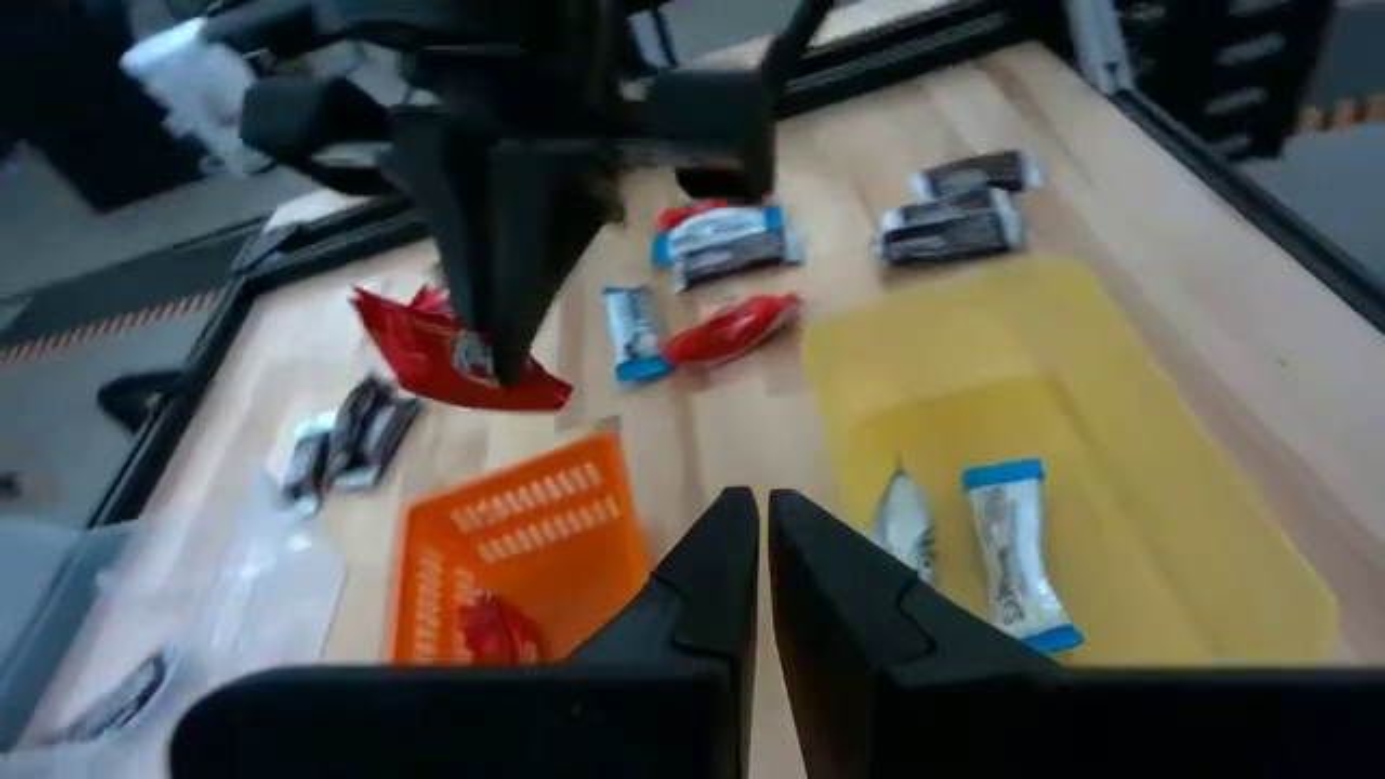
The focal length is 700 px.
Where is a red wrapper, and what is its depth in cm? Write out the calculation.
Location: (436, 353)
Endpoints: (424, 395), (472, 331)
Apparent size = sqrt((472 - 424)**2 + (395 - 331)**2) = 80 px
Physical size ~ 2.6 cm
Distance from the camera = focal length * physical size / apparent size = 700 * 2.6 / 80 = 22.8 cm
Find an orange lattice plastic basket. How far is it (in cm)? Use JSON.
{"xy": [526, 533], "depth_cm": 35.5}
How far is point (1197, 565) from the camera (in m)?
0.263
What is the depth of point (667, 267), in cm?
50.1
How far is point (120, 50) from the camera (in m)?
3.450
